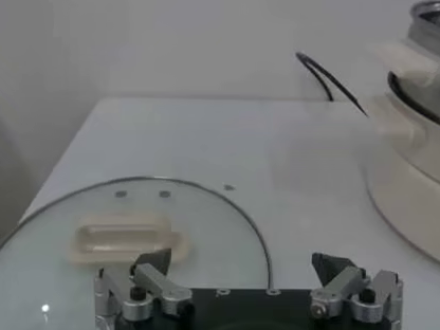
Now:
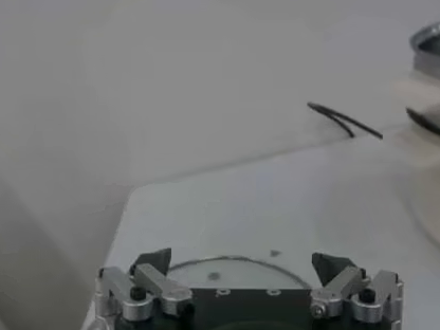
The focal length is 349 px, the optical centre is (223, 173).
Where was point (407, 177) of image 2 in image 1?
[370, 148]
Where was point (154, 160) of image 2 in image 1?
[128, 74]
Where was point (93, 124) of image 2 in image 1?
[69, 18]
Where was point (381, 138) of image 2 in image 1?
[356, 108]
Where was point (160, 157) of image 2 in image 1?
[134, 72]
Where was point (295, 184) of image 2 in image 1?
[263, 131]
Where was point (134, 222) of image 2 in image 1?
[94, 132]
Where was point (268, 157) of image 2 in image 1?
[243, 100]
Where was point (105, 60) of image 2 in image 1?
out of view
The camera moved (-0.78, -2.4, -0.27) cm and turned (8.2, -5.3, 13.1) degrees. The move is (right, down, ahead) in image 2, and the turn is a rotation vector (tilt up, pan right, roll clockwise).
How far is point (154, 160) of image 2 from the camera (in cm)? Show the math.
Match in image 1: (128, 74)
Lens distortion: small
With the camera's turn undone = (128, 74) rotated by (-8.2, 5.3, -13.1) degrees = (150, 147)
Shift in y = 147 - 160 = -13 px
Pixels from centre = 147 - 173 = -26 px
Depth = (focal length * move down - pixels from centre * move ahead) / shift = (349 * (-2.4) - (-26) * (-0.27)) / (-13) = (-837.6 - 7.02) / (-13) = -844.62 / (-13) = 65.0 cm
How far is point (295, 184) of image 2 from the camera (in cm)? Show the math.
Match in image 1: (263, 131)
Lens distortion: small
With the camera's turn undone = (263, 131) rotated by (-8.2, 5.3, -13.1) degrees = (290, 169)
Shift in y = 169 - 184 = -15 px
Pixels from centre = 169 - 173 = -4 px
Depth = (focal length * move down - pixels from centre * move ahead) / shift = (349 * (-2.4) - (-4) * (-0.27)) / (-15) = (-837.6 - 1.08) / (-15) = -838.68 / (-15) = 55.9 cm
